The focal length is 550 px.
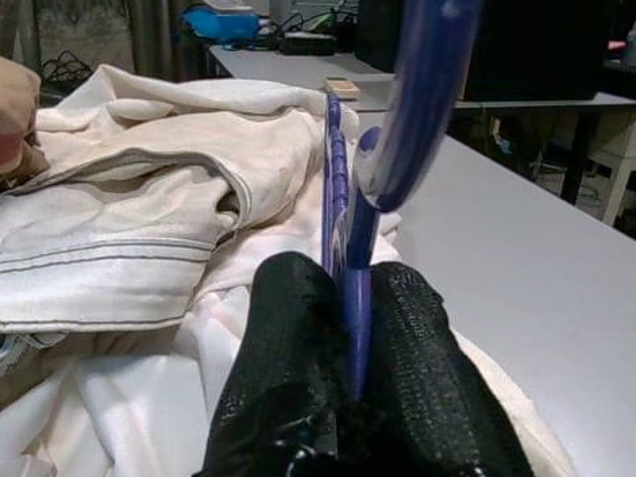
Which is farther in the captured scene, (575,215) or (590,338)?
(575,215)

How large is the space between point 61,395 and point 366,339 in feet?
0.538

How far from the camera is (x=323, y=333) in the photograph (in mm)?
70

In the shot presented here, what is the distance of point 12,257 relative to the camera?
0.192m

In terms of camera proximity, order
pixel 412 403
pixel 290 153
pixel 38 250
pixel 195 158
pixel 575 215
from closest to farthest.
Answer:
pixel 412 403 < pixel 38 250 < pixel 195 158 < pixel 290 153 < pixel 575 215

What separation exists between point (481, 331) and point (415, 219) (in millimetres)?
147

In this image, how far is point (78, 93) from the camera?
390 mm

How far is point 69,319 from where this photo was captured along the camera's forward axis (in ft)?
0.576

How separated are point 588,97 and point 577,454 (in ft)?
2.713

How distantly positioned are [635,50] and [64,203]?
1.073m

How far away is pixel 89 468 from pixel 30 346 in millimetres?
50

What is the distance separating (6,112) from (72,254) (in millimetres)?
69

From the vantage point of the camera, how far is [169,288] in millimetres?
211

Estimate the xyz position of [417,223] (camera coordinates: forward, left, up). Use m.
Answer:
(0.436, -0.079, 0.011)

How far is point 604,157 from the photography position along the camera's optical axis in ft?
3.255

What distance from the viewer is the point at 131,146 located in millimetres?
253

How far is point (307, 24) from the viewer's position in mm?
1296

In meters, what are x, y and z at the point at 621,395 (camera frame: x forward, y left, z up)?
(0.277, -0.151, -0.078)

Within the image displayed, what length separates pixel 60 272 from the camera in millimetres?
188

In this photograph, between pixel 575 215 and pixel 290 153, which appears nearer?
pixel 290 153

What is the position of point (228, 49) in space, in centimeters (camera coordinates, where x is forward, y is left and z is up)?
(127.9, 21.1, 44.7)

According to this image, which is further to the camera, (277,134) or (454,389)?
(277,134)

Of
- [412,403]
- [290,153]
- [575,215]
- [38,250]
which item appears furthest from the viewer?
[575,215]
